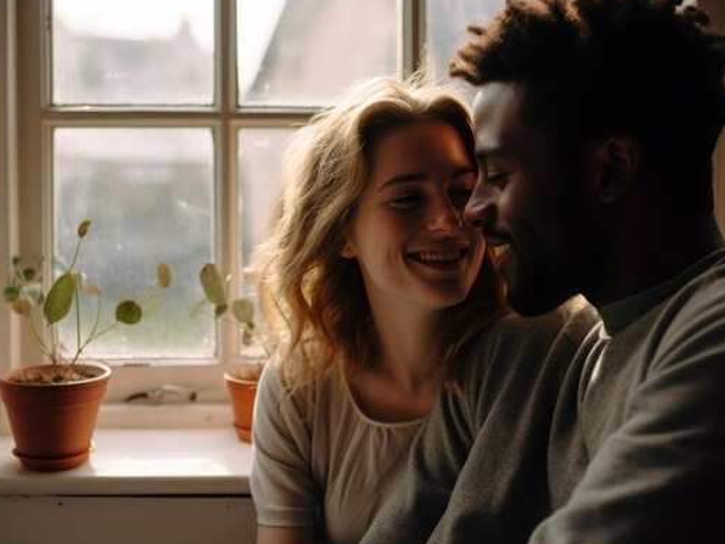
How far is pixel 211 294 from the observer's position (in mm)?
1500

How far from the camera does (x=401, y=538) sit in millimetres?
1085

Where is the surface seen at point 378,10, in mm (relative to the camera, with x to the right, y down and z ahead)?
(30, -497, 1570)

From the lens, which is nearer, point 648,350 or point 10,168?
point 648,350

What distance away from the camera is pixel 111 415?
1.59m

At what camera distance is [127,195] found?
1.59 metres

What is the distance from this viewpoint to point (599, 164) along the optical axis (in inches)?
32.1

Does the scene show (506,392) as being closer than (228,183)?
Yes

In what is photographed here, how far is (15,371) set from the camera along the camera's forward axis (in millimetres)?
1422

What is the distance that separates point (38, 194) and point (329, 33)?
0.63 m

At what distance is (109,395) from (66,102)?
22.3 inches

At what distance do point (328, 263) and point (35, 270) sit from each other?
20.9 inches

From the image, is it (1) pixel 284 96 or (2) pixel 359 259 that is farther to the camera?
(1) pixel 284 96

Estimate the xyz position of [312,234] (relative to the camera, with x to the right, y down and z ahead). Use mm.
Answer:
(-77, -57, 1268)

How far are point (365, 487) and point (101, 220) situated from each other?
74 cm

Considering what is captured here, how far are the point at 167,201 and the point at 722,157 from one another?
1.01 meters

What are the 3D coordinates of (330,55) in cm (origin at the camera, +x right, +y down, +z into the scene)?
(-6, -41, 158)

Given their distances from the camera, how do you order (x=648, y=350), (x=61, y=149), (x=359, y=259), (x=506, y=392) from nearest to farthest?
(x=648, y=350) → (x=506, y=392) → (x=359, y=259) → (x=61, y=149)

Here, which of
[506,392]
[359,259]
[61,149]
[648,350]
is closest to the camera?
[648,350]

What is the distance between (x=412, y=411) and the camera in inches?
50.3

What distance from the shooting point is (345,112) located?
125cm

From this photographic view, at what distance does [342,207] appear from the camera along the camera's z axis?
122 cm

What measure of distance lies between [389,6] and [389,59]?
0.10 meters
